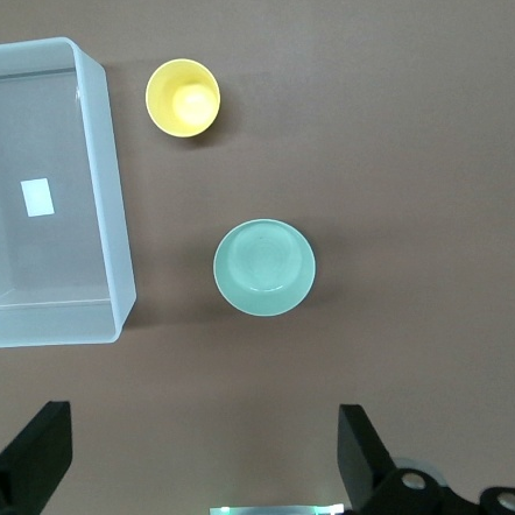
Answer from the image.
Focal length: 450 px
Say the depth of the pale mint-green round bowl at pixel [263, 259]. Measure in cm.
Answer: 58 cm
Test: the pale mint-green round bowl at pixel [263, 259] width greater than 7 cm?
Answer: Yep
